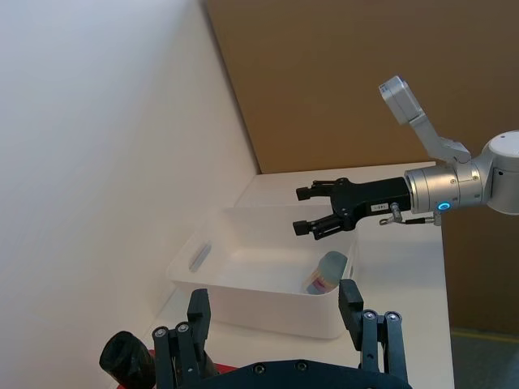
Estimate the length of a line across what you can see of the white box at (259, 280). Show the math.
Actual span ≈ 21.6 cm
Edge pixels: (253, 328), (270, 207)
Span in pixels = √((270 - 253)² + (328 - 207)²) = 122 px
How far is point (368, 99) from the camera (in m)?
0.754
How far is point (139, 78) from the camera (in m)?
0.599
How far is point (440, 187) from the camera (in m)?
0.378
